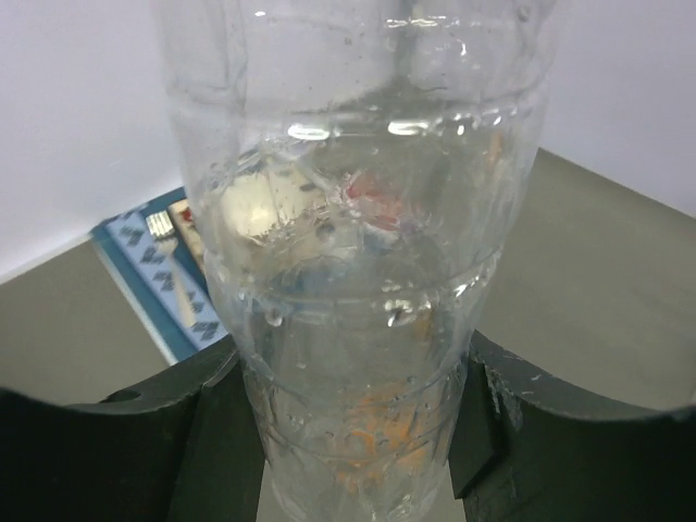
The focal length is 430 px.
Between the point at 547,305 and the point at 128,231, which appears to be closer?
the point at 547,305

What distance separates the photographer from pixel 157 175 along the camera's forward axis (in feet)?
2.20

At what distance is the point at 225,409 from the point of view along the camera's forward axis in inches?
3.68

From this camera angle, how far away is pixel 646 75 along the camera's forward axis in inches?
25.21

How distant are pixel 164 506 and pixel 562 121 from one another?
859mm

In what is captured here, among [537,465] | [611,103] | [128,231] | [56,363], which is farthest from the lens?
[611,103]

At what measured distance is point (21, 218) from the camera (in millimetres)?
558

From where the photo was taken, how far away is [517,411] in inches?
2.99

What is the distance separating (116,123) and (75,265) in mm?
204

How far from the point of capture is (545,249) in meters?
0.61

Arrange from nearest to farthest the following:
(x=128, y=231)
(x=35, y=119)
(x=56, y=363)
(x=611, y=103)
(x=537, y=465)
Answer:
(x=537, y=465)
(x=56, y=363)
(x=35, y=119)
(x=128, y=231)
(x=611, y=103)

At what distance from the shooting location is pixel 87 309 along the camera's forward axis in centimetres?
52.7

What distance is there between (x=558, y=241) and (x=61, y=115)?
2.283 feet

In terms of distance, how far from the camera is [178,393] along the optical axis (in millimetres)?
78

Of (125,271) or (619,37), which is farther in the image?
(619,37)

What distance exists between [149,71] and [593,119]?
0.71 meters

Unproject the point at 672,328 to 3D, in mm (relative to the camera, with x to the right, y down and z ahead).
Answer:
(400, 84, 527)

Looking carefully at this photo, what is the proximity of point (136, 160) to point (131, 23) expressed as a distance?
0.19m

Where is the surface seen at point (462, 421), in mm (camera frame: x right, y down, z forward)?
(28, 41, 110)

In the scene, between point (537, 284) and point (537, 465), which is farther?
point (537, 284)

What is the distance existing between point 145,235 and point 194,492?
0.60m

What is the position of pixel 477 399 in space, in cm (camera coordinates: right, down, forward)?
(2.9, 3.2, 9.8)

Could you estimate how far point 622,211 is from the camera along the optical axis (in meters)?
0.67
